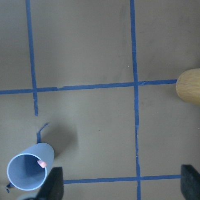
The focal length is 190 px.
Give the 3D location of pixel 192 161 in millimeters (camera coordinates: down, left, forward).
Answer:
(154, -231, 477)

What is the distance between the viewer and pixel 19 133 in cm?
49.2

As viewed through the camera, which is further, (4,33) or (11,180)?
(4,33)

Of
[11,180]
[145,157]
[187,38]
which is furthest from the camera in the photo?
[145,157]

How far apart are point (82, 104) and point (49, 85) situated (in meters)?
0.09

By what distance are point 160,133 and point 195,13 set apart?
0.962ft

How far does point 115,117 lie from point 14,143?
263 mm

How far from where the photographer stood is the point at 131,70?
0.46 metres

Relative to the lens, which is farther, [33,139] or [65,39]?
[33,139]

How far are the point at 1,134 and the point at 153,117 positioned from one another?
38.3 cm

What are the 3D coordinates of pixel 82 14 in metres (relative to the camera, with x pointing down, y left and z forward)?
(-0.198, 0.040, 0.451)

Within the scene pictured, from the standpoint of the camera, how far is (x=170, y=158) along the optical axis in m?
0.48

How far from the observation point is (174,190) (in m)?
0.49

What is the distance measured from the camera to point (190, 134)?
47.0cm

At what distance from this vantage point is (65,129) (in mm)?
484

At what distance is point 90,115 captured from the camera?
47.7cm

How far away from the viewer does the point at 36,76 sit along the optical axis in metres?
0.47
